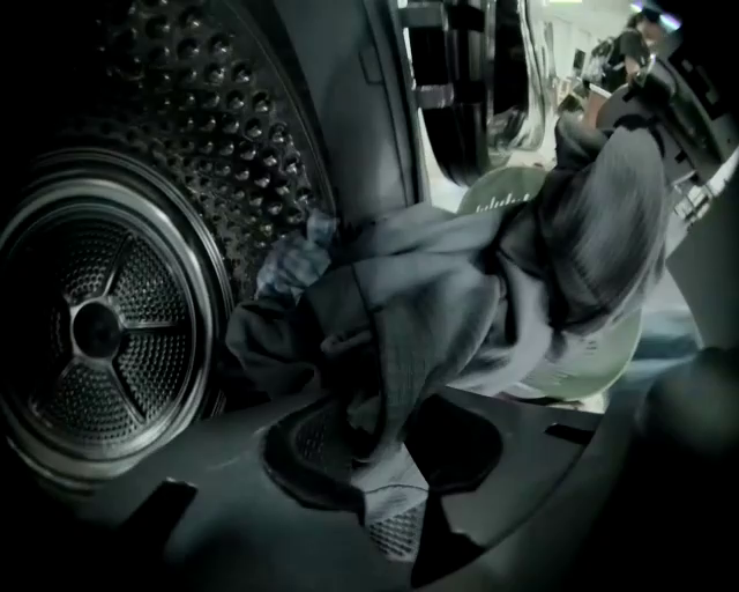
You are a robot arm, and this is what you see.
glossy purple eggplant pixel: can't see any glossy purple eggplant
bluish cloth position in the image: (293, 260)
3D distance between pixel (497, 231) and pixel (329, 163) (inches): 6.4
